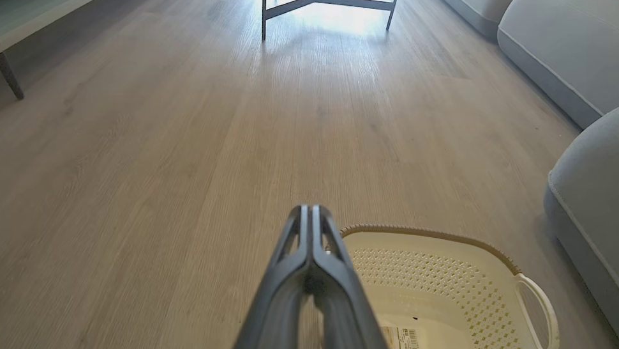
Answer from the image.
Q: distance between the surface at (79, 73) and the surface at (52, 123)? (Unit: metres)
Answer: Approximately 0.287 m.
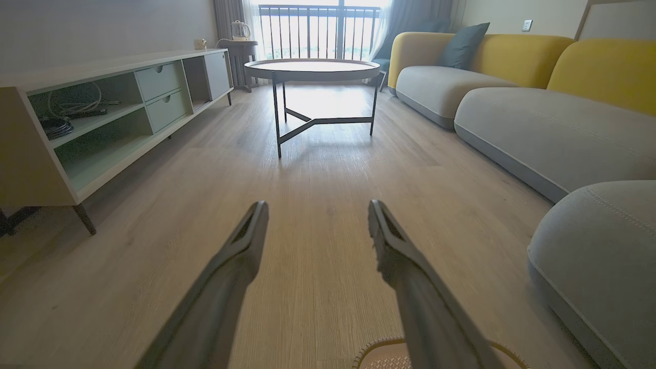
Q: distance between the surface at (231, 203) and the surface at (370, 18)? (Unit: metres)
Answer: Approximately 3.264 m.
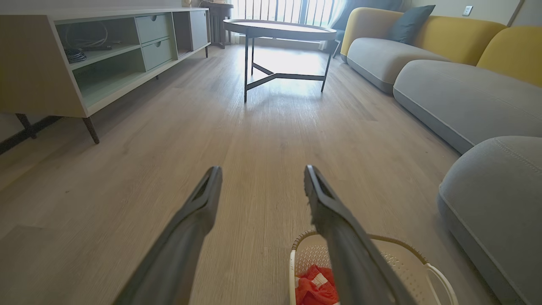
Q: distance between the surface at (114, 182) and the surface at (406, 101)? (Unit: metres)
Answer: Approximately 1.769 m.
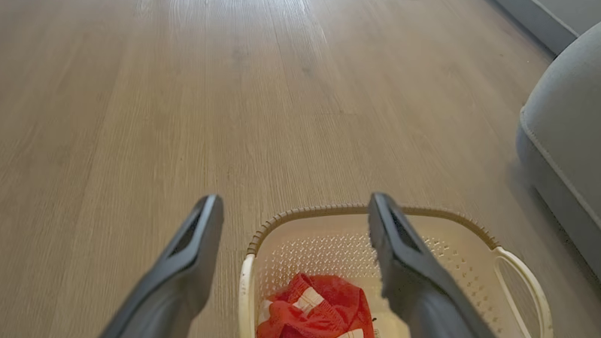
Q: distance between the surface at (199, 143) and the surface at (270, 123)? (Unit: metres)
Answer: Approximately 0.147 m.
